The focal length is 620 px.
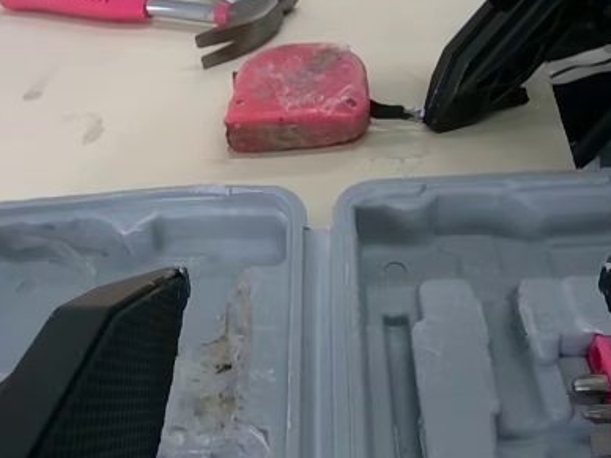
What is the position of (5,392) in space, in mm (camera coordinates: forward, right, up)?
(63, -30, -16)

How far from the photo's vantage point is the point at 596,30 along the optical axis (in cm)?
23.3

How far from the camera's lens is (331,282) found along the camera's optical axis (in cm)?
17.9

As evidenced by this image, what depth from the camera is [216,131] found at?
263mm

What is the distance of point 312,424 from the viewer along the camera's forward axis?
0.15 meters

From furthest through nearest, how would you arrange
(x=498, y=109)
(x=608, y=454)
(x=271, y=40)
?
(x=271, y=40) > (x=498, y=109) > (x=608, y=454)

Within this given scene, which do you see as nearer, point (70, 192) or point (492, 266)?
point (492, 266)

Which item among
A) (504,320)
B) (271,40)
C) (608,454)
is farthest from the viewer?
(271,40)

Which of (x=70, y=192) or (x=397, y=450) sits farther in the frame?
(x=70, y=192)

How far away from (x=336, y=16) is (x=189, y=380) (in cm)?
22.0

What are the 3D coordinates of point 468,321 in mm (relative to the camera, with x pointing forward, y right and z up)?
(166, 44, -26)

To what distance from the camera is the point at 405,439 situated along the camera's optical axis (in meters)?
0.15

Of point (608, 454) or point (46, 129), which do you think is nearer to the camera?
point (608, 454)

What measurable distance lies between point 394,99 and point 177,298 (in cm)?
18.7

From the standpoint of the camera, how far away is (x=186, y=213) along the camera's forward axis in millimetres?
208

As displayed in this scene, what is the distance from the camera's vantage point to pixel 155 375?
86mm

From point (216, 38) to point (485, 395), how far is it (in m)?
0.22

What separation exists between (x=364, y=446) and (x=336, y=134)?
13.7cm

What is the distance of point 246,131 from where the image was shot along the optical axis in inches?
9.86

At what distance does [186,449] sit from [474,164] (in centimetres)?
14.1

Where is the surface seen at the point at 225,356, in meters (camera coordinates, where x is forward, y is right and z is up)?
(0.172, -0.022, -0.035)

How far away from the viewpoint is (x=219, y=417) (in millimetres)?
159

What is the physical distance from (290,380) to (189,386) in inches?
1.10
